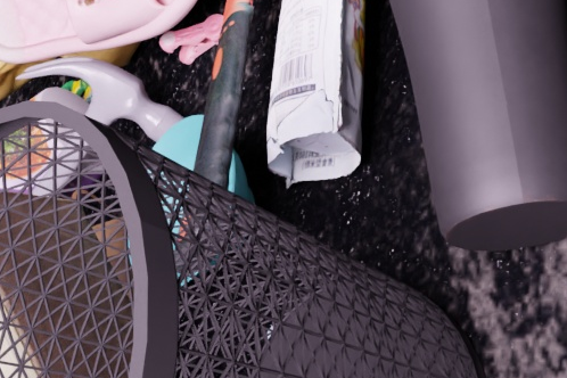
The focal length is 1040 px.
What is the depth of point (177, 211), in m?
0.687
